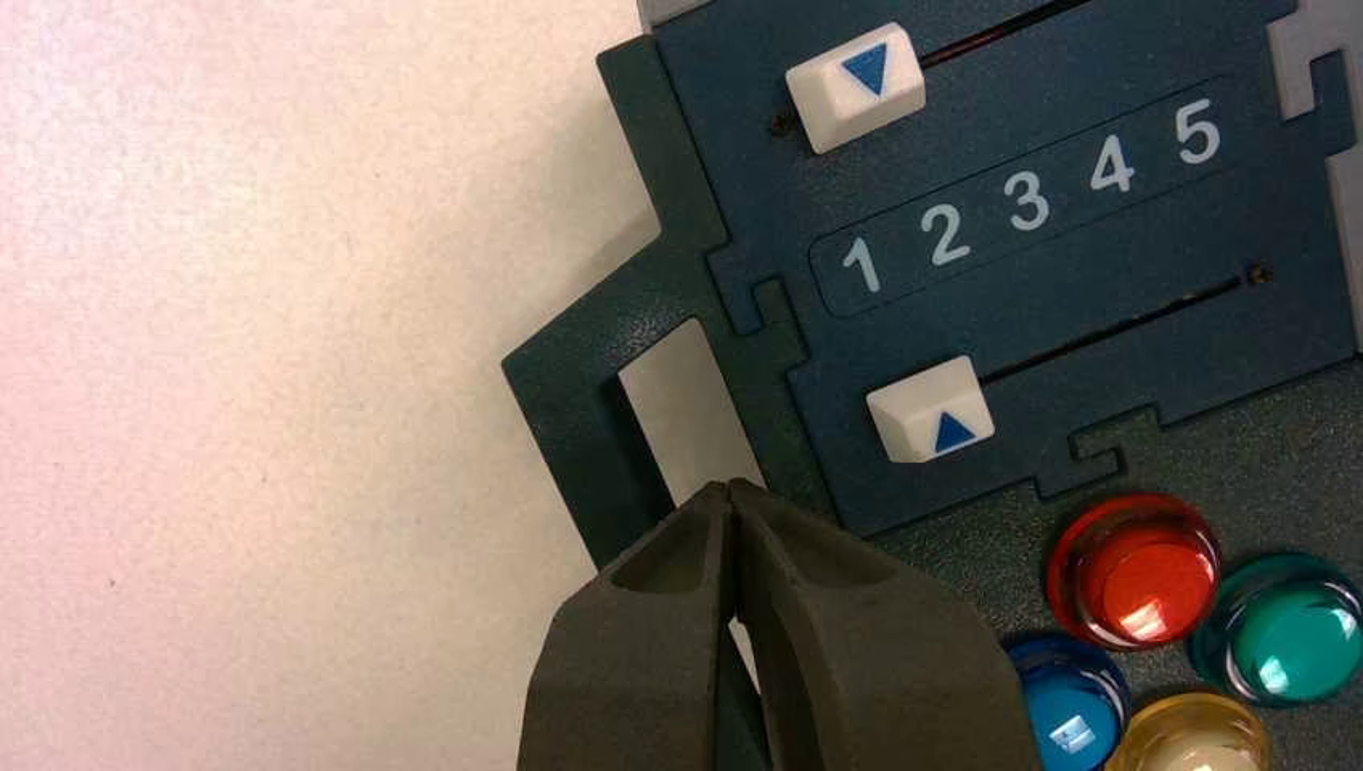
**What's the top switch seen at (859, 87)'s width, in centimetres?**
1.8 cm

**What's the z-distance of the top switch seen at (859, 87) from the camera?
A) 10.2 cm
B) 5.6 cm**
A) 10.2 cm

